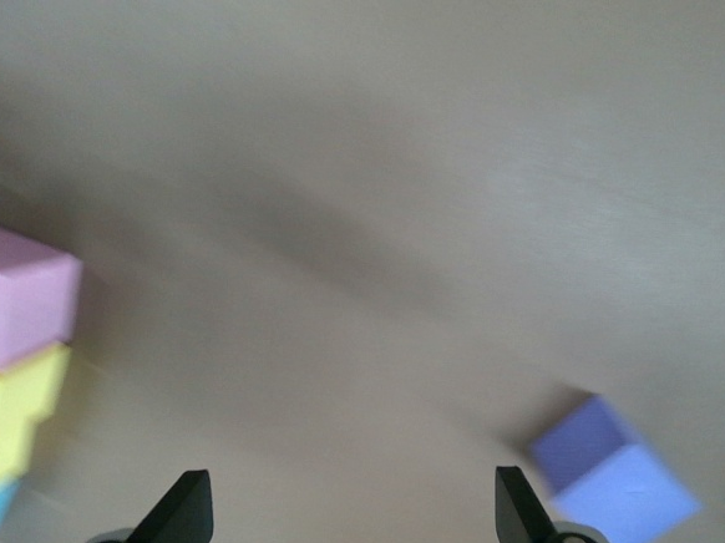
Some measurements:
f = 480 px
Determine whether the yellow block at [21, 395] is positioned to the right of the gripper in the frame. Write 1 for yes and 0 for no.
0
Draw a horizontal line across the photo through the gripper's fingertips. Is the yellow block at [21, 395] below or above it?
above
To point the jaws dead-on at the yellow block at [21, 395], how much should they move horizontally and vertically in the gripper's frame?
24.3 cm to the left / 2.6 cm down
